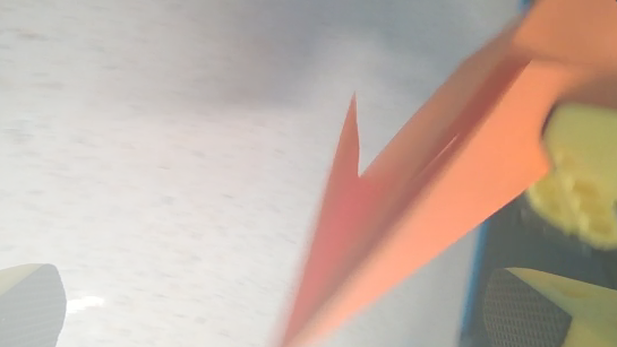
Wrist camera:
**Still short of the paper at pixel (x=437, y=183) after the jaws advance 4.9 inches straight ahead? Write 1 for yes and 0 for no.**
0

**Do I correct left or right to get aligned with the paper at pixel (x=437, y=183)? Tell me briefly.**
For the paper at pixel (x=437, y=183), it's right.

